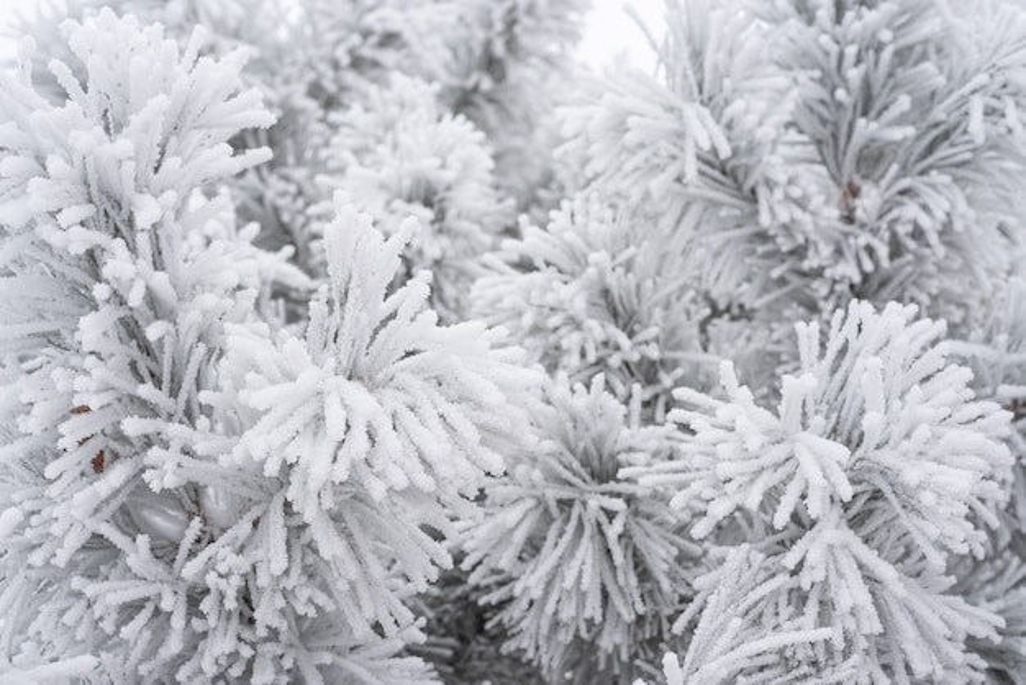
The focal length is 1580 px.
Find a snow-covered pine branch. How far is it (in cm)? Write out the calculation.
Position in the image: (582, 539)
Endpoints: (579, 385), (585, 680)
Size in pixels = √((585 - 579)² + (680 - 385)²) = 295 px
Real size ≈ 12.2 cm
Distance = focal length × real size / size in pixels = 1580 × 12.2 / 295 = 65.3 cm
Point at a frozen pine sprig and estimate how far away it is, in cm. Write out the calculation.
Position in the image: (367, 435)
Endpoints: (348, 625), (407, 225)
Size in pixels = √((407 - 348)² + (625 - 225)²) = 404 px
Real size ≈ 13.7 cm
Distance = focal length × real size / size in pixels = 1580 × 13.7 / 404 = 53.6 cm
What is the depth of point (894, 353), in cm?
58.4
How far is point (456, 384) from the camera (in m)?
0.536
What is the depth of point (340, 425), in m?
0.505
